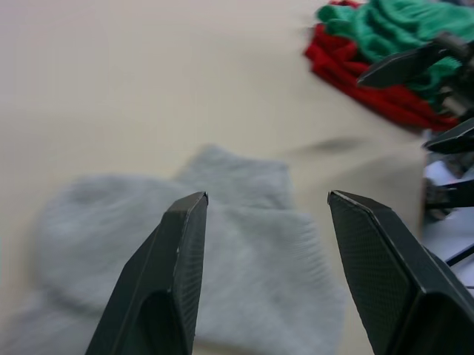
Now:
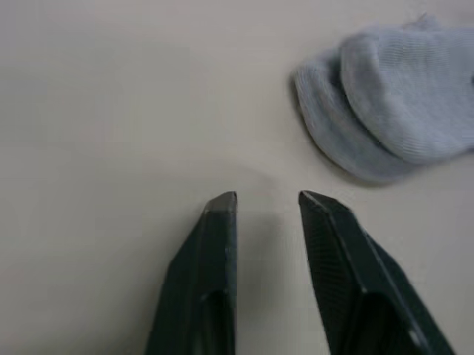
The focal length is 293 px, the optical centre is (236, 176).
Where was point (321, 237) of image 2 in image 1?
on the gripper
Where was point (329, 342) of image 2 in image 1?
on the gripper
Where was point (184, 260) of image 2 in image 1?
on the gripper
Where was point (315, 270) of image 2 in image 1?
on the gripper
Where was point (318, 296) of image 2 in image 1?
on the gripper
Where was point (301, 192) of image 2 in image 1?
on the gripper
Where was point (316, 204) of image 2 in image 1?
on the gripper
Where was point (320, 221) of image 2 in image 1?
on the gripper
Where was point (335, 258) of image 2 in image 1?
on the gripper
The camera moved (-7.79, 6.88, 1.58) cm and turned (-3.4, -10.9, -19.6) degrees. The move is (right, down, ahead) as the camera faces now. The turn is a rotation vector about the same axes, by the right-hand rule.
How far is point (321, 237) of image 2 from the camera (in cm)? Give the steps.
Same point in image 1: it moves with the camera, so can't triangulate
Depth by eye ≈ 7.4 cm
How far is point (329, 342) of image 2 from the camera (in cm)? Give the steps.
Same point in image 1: it moves with the camera, so can't triangulate
Depth by eye ≈ 7.1 cm
